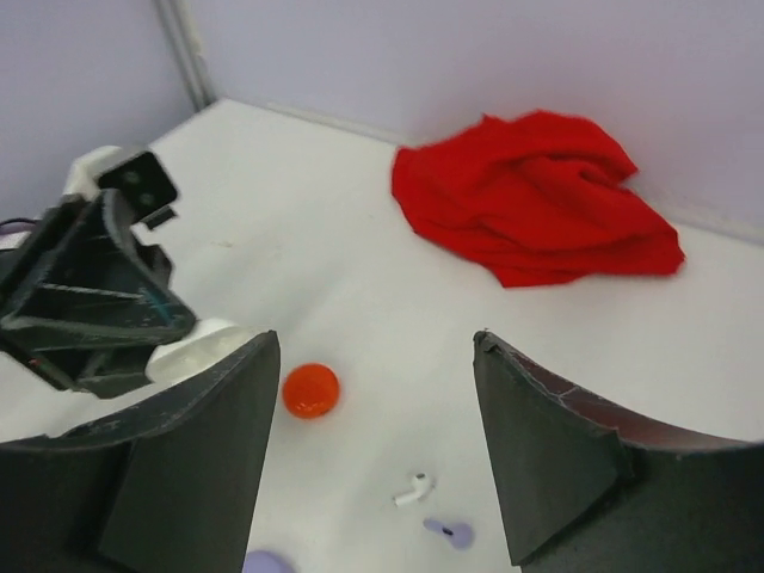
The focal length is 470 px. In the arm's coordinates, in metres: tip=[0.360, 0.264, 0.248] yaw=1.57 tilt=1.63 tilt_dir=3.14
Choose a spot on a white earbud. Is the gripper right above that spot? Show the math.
White earbud: pixel (423, 484)
Going straight down, the gripper lands at: (400, 539)
Offset right in the image ≈ 0.018 m
Offset up in the image ≈ 0.036 m
Image right, in the arm's axes = (cos(yaw), sin(yaw)) = (cos(1.57), sin(1.57)) = (0.001, 1.000)
Image up, in the arm's axes = (-sin(yaw), cos(yaw)) = (-1.000, 0.001)
Move = offset right · image right + offset up · image up = 0.018 · (0.001, 1.000) + 0.036 · (-1.000, 0.001) = (-0.036, 0.018) m
New position = tip + move = (0.360, 0.264) + (-0.036, 0.018) = (0.324, 0.282) m
Distance to move = √((-0.036)² + 0.018²) = 0.040 m
Lined up (within 0.02 m)? 0.040 ≥ 0.02, so no
